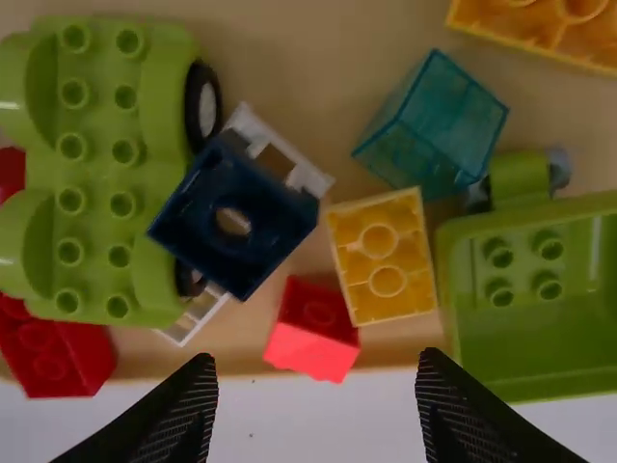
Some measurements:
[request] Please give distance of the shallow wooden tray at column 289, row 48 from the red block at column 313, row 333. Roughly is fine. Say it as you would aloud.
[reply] ninety-eight millimetres
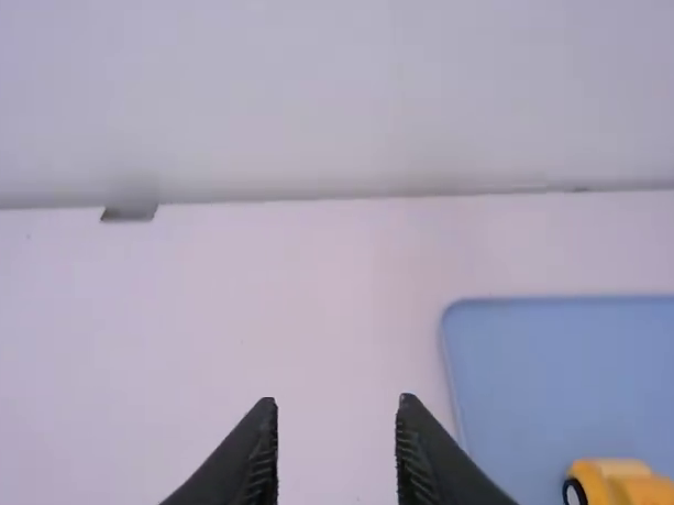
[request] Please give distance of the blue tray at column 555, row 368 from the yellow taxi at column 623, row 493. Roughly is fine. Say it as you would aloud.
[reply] one hundred twenty-six millimetres
